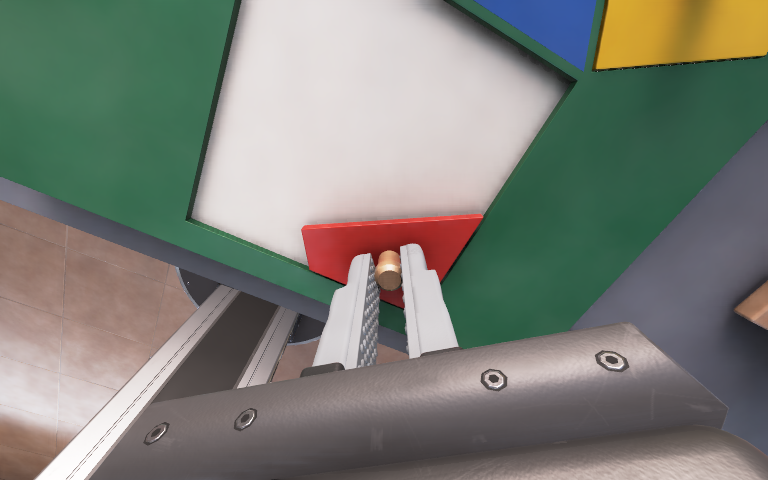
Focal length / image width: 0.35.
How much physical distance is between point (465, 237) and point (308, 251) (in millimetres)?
83

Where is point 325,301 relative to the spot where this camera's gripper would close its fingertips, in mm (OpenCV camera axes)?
(-37, 23, 18)

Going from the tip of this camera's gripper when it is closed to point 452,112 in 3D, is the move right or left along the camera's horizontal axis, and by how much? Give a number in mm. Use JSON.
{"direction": "right", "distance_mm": 29}

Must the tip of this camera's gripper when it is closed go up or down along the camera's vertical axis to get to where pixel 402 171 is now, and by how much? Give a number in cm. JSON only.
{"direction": "up", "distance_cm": 4.8}

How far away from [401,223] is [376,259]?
0.081ft

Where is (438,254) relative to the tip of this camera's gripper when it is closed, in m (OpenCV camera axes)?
(0.026, -0.006, 0.003)

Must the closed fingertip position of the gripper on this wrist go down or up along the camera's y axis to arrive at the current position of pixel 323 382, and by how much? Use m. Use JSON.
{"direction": "down", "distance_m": 0.018}

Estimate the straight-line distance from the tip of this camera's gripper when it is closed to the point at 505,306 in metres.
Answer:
0.076

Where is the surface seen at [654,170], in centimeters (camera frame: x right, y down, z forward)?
(13.0, -3.3, 13.9)

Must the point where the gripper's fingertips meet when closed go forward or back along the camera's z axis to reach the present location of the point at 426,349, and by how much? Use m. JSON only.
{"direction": "back", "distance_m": 0.072}

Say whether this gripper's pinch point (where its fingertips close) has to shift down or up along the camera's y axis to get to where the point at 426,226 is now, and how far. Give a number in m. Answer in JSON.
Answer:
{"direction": "up", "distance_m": 0.020}

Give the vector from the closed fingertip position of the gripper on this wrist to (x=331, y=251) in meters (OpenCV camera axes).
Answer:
(-0.031, -0.007, 0.003)

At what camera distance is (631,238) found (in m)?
0.154

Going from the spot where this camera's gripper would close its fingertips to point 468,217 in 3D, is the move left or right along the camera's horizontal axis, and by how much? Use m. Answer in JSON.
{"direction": "right", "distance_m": 0.040}

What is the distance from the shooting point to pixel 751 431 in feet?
0.796

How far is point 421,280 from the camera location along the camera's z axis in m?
0.112

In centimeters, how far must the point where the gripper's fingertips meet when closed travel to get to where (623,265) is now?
13.0

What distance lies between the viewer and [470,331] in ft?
0.588

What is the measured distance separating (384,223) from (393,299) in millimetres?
47

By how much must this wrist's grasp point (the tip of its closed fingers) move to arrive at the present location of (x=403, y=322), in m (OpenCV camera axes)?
(0.009, 0.037, 0.024)
